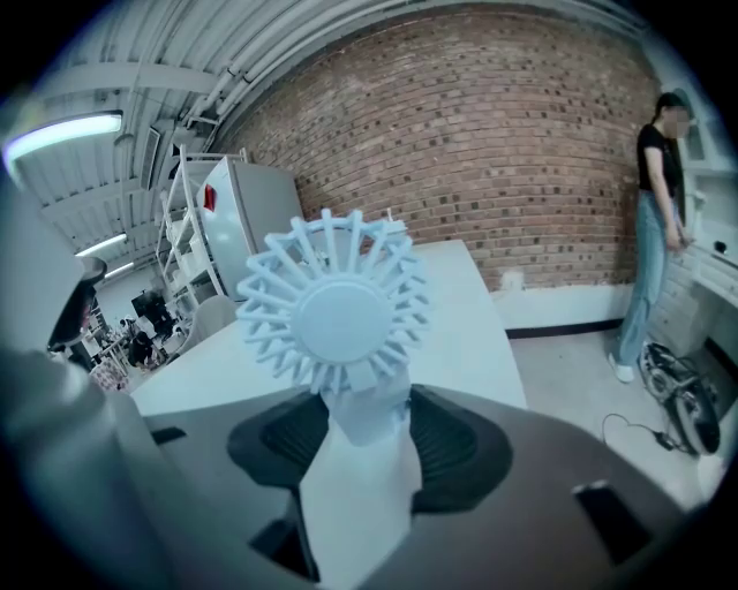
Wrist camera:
Does this frame include the handheld fan? Answer yes or no.
Answer:
Yes
From the camera's viewpoint, is point [453, 247] closer in than point [479, 304]? Answer yes or no.
Answer:
No
